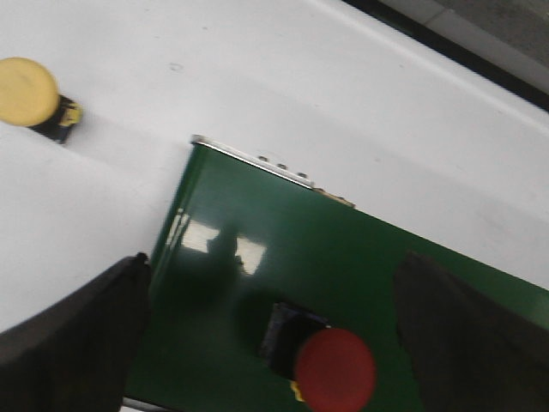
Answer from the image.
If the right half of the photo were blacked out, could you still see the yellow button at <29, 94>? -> Yes
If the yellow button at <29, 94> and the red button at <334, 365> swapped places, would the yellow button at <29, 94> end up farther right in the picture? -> Yes
